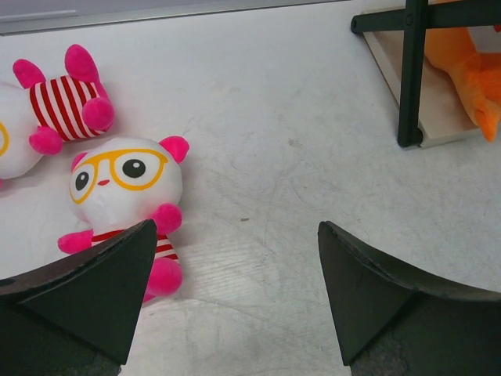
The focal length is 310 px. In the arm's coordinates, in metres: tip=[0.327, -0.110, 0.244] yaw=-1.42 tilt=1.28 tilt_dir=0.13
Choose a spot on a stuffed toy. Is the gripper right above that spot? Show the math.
Stuffed toy: pixel (126, 183)
Where the gripper would land: (233, 280)
Offset right in the image ≈ -0.109 m
Offset up in the image ≈ 0.080 m
Image right, in the arm's axes = (cos(yaw), sin(yaw)) = (cos(-1.42), sin(-1.42)) = (0.150, -0.989)
Image up, in the arm's axes = (-sin(yaw), cos(yaw)) = (0.989, 0.150)
Move = offset right × image right + offset up × image up = -0.109 × (0.150, -0.989) + 0.080 × (0.989, 0.150) = (0.063, 0.120) m
Goal = tip + move = (0.327, -0.110) + (0.063, 0.120) = (0.390, 0.010) m
Distance to move = √(0.063² + 0.120²) = 0.136 m
Lined up (within 0.02 m)? 0.136 ≥ 0.02, so no
